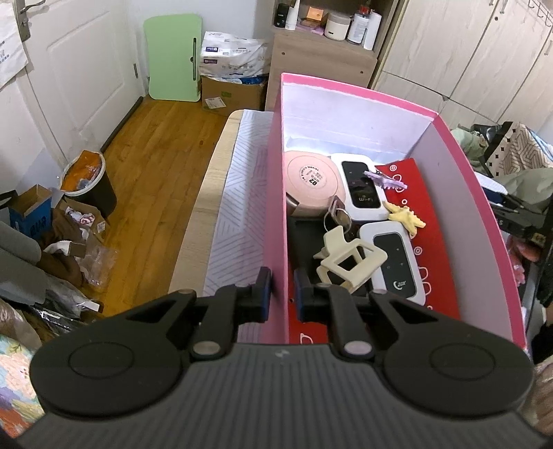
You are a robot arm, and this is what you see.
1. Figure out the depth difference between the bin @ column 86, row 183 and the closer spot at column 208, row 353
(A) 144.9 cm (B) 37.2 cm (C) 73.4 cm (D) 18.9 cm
C
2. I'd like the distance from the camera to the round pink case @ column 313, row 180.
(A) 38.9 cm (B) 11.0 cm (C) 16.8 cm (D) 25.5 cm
D
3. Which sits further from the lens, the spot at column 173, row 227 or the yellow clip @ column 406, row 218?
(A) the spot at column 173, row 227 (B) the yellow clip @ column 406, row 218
A
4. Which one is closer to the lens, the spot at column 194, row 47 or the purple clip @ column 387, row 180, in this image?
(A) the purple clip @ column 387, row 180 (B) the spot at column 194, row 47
A
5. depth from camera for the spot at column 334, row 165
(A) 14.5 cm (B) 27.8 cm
B
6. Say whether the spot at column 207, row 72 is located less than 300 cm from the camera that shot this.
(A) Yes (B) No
A
